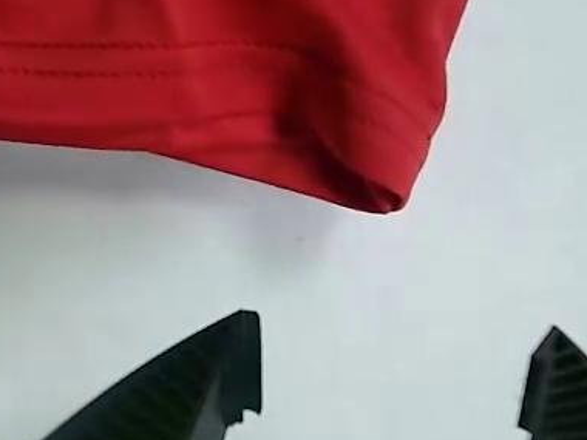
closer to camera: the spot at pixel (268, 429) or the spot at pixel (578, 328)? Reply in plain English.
The spot at pixel (268, 429) sits closer.
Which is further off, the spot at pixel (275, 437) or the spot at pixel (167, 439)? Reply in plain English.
The spot at pixel (275, 437) is deeper.
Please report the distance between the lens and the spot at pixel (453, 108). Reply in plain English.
Approximately 7.9 inches.
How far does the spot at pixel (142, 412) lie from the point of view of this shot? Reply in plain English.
Looks like 4.0 inches.
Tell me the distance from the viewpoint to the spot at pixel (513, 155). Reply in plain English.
Maybe 8.2 inches.
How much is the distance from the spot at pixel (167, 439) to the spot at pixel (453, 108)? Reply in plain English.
Straight line: 5.4 inches.
